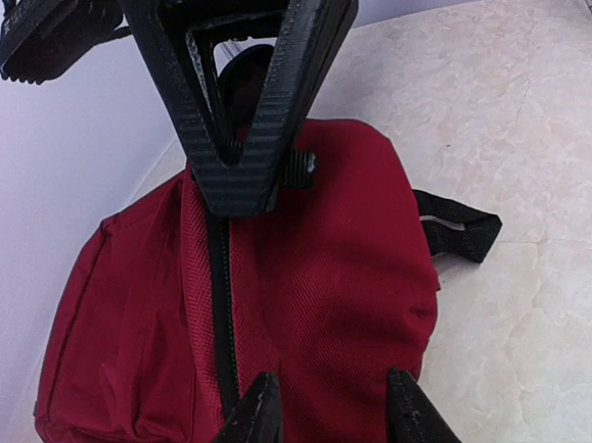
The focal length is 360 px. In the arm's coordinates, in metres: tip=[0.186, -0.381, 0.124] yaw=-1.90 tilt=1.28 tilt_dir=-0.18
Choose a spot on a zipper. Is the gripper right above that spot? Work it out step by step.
Zipper: pixel (217, 225)
Spot straight below the gripper: (425, 433)
Offset right in the image ≈ -0.022 m
Offset up in the image ≈ 0.043 m
Image right, in the arm's axes = (cos(yaw), sin(yaw)) = (cos(-1.90), sin(-1.90)) = (-0.323, -0.946)
Image up, in the arm's axes = (-sin(yaw), cos(yaw)) = (0.946, -0.323)
Move = offset right × image right + offset up × image up = -0.022 × (-0.323, -0.946) + 0.043 × (0.946, -0.323) = (0.048, 0.007) m
New position = tip + move = (0.186, -0.381) + (0.048, 0.007) = (0.234, -0.374) m
Distance to move = √(0.048² + 0.007²) = 0.049 m
Lined up (within 0.02 m)? 0.049 ≥ 0.02, so no
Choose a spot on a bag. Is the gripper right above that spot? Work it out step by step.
Bag: pixel (148, 373)
Spot straight below the gripper: (425, 433)
Offset right in the image ≈ -0.157 m
Offset up in the image ≈ 0.036 m
Image right, in the arm's axes = (cos(yaw), sin(yaw)) = (cos(-1.90), sin(-1.90)) = (-0.323, -0.946)
Image up, in the arm's axes = (-sin(yaw), cos(yaw)) = (0.946, -0.323)
Move = offset right × image right + offset up × image up = -0.157 × (-0.323, -0.946) + 0.036 × (0.946, -0.323) = (0.085, 0.137) m
New position = tip + move = (0.186, -0.381) + (0.085, 0.137) = (0.271, -0.244) m
Distance to move = √(0.085² + 0.137²) = 0.161 m
Lined up (within 0.02 m)? 0.161 ≥ 0.02, so no
